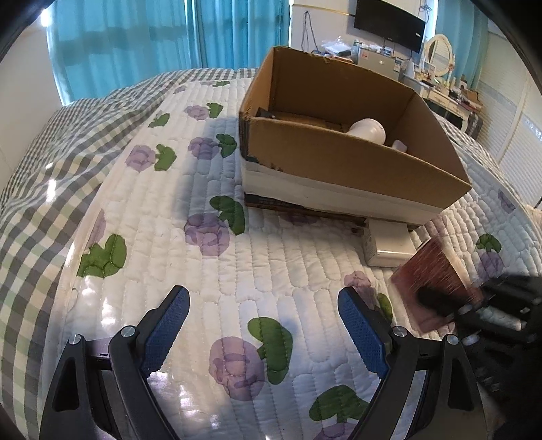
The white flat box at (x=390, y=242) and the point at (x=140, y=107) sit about 38 cm from each other.
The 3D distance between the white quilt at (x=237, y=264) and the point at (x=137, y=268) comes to 8 cm.
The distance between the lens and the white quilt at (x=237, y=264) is 17 cm.
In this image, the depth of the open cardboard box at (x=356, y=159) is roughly 13 cm.
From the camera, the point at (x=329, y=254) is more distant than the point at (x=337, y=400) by 9 cm.
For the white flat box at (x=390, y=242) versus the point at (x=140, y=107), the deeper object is the point at (x=140, y=107).
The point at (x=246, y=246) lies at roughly 18 cm from the camera.
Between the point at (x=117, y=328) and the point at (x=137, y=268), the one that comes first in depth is the point at (x=117, y=328).
